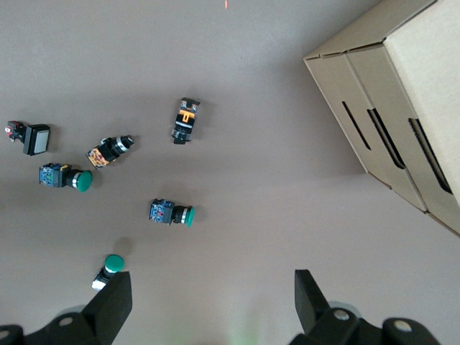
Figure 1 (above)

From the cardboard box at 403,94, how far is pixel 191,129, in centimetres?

30.5

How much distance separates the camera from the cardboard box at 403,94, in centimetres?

23.6

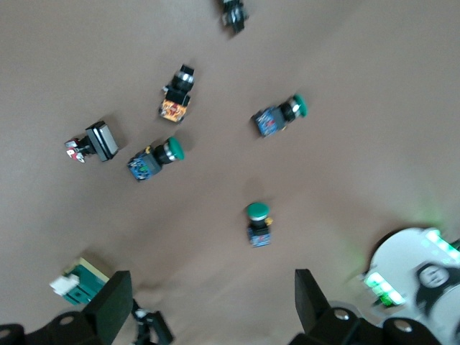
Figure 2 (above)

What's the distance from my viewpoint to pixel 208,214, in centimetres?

48.8

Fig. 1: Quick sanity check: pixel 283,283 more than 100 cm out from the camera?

No.

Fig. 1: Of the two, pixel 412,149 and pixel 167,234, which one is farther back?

pixel 167,234

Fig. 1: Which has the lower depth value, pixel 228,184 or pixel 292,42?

pixel 292,42

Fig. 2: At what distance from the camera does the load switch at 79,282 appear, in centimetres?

43.6

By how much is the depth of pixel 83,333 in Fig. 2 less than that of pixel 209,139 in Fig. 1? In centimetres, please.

39.7

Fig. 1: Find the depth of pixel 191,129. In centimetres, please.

45.5

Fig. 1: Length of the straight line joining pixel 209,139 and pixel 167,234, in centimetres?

21.0

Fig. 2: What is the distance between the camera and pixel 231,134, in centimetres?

44.2

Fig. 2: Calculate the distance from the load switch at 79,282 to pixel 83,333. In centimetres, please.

40.8

